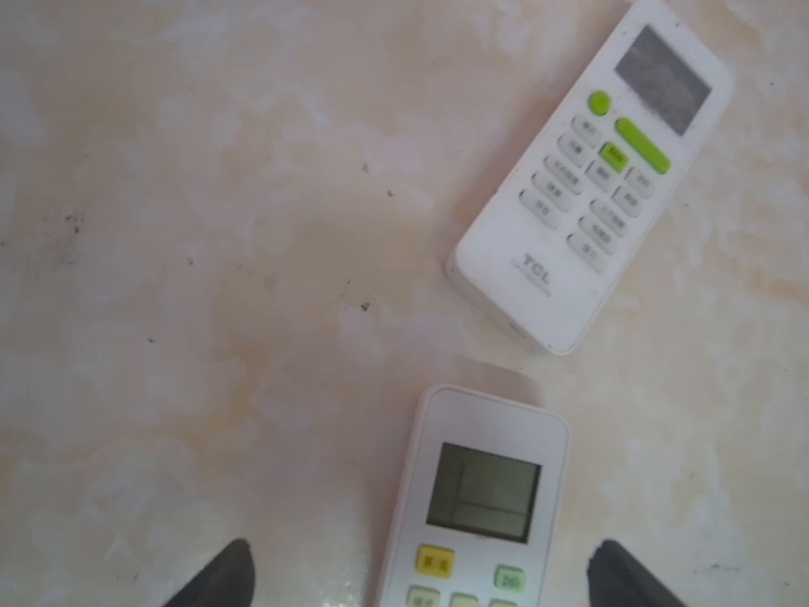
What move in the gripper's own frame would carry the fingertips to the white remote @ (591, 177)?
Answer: 6.6 cm to the right, 7.3 cm up and 9.3 cm forward
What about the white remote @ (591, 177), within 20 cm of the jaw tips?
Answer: Yes
